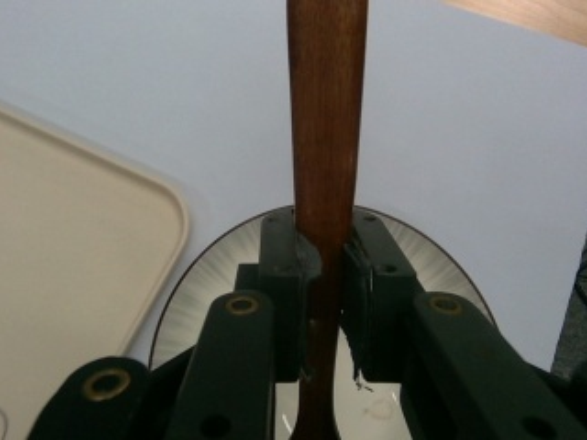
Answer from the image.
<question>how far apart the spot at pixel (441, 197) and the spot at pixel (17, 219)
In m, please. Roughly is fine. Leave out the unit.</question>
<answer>0.28</answer>
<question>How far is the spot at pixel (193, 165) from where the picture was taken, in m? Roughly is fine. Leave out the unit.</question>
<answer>0.27</answer>
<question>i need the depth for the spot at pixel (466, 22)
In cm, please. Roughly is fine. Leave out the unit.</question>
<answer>31</answer>
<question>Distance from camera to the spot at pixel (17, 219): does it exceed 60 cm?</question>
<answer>No</answer>
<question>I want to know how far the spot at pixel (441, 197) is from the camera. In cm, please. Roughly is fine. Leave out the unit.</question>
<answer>26</answer>
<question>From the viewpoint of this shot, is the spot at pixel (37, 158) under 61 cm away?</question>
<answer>Yes</answer>
